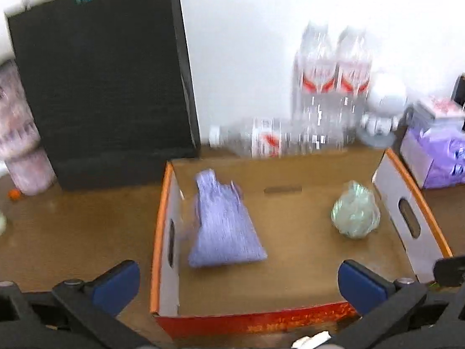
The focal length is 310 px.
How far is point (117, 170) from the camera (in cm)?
47.3
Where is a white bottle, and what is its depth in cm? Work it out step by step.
Location: (258, 138)
Edge pixels: (209, 138), (343, 138)
Apparent span = 343 − 209 = 134 px
Real span ≈ 22.0 cm
Depth = focal length × real span / apparent span = 310 × 22.0 / 134 = 50.9 cm
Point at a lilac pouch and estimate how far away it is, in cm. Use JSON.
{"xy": [226, 238], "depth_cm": 36.2}
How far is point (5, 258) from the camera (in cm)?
38.7
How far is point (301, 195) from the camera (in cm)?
46.1
